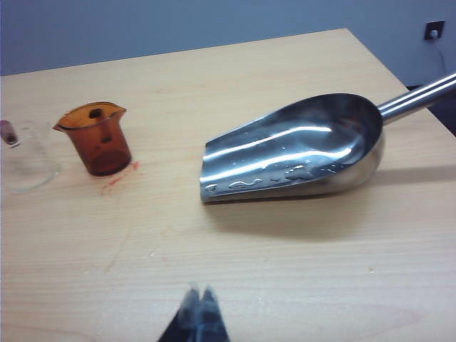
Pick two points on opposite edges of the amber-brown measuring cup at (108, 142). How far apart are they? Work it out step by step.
Physical span ≈ 7.9 cm
Edge pixels: (80, 106), (126, 165)
Apparent span = √((126 - 80)² + (165 - 106)²) = 75 px
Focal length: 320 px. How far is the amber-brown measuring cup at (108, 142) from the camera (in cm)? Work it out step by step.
Depth = focal length · physical span / apparent span = 320 · 7.9 / 75 = 33.7 cm
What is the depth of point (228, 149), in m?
0.326
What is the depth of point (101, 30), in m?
1.630
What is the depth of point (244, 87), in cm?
49.2
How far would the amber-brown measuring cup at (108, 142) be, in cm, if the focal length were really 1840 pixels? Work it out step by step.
Depth = focal length · physical span / apparent span = 1840 · 7.9 / 75 = 193.8 cm
